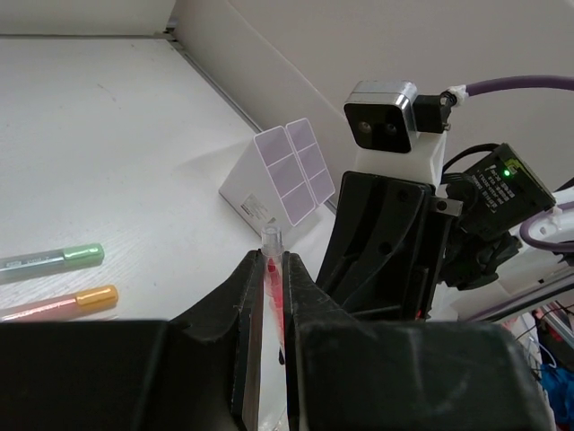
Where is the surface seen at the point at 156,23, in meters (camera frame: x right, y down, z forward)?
(-0.301, -0.445, 0.786)

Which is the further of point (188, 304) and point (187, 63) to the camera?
point (187, 63)

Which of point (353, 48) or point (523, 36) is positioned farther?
point (353, 48)

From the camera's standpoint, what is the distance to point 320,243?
718 millimetres

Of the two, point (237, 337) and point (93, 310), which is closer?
point (237, 337)

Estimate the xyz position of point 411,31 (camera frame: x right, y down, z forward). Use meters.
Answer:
(0.228, -0.354, 0.654)

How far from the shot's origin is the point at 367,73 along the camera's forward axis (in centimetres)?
71.9

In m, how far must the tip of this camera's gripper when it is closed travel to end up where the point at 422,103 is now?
0.134

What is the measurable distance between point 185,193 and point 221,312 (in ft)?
1.714

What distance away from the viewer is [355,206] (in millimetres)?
222

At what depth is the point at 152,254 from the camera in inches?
18.90

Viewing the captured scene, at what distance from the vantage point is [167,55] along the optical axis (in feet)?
2.547

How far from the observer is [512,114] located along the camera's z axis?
2.109 ft

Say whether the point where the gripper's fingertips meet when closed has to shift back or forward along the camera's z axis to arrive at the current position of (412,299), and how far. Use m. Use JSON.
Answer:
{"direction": "forward", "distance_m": 0.072}

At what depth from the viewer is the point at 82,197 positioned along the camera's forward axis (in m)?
0.467

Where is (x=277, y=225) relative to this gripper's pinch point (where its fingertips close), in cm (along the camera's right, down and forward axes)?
(-1.5, -0.7, 44.4)

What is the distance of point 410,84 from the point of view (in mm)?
212

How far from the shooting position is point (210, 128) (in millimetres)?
716

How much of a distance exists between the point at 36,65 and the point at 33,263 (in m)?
0.356

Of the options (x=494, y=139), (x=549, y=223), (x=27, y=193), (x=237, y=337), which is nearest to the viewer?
(x=237, y=337)

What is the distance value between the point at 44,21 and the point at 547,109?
880mm

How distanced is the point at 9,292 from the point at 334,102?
0.661 meters

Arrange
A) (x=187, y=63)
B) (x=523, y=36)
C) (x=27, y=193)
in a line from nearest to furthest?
(x=27, y=193) → (x=523, y=36) → (x=187, y=63)

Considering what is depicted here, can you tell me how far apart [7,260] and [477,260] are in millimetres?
464

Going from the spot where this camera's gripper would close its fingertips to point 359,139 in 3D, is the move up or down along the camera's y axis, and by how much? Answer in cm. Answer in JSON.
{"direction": "up", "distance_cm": 7.0}

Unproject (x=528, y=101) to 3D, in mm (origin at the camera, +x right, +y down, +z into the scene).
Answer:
(429, -215, 623)
